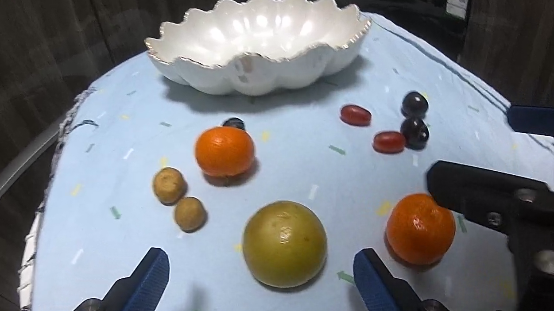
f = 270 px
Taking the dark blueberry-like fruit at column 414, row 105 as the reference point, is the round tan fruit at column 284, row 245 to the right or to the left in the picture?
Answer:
left
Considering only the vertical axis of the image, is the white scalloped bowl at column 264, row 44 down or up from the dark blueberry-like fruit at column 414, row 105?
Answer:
up
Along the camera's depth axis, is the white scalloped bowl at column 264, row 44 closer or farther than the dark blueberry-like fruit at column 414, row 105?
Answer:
farther
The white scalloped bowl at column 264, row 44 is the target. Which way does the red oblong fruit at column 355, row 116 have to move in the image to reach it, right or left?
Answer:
left
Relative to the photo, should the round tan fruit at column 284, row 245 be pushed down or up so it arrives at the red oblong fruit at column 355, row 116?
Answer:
up
